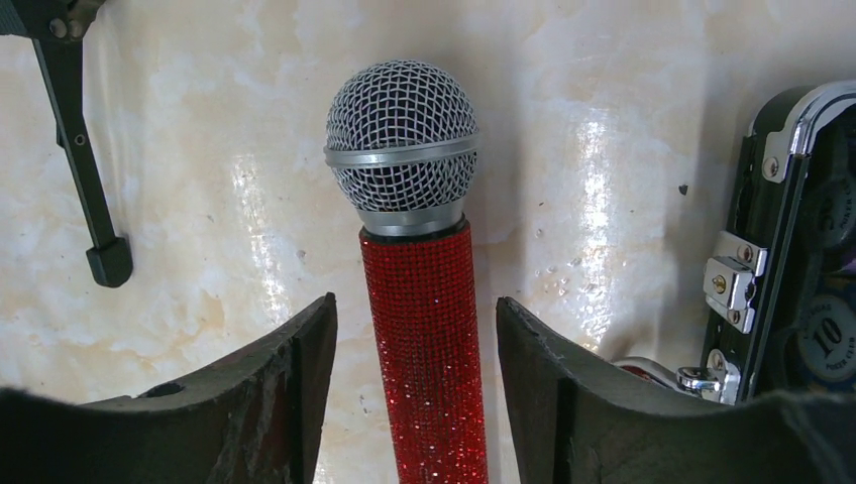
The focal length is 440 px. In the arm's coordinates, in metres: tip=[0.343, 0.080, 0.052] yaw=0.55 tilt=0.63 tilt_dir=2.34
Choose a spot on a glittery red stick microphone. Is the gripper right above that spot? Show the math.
Glittery red stick microphone: pixel (402, 131)
Going straight down, the gripper lands at: (416, 305)
Error right in the image ≈ -0.002 m
Error up in the image ≈ 0.058 m
Image right, in the arm's axes = (cos(yaw), sin(yaw)) = (cos(0.55), sin(0.55)) = (0.853, 0.523)
Image up, in the arm's axes = (-sin(yaw), cos(yaw)) = (-0.523, 0.853)
Move = error right × image right + error up × image up = -0.002 × (0.853, 0.523) + 0.058 × (-0.523, 0.853) = (-0.032, 0.048) m
New position = tip + move = (0.343, 0.080) + (-0.032, 0.048) = (0.311, 0.128) m
Distance to move = √((-0.032)² + 0.048²) = 0.058 m
Lined up (within 0.02 m)? 0.058 ≥ 0.02, so no
